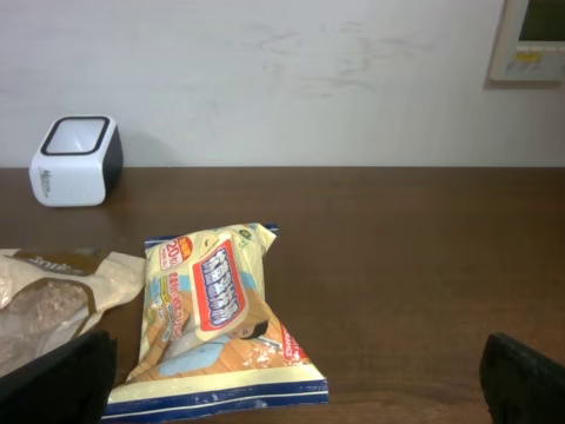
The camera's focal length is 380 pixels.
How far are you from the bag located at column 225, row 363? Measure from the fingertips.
About 15.6 cm.
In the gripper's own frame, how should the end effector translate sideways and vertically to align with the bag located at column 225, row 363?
4.4 cm left / 11.1 cm down.
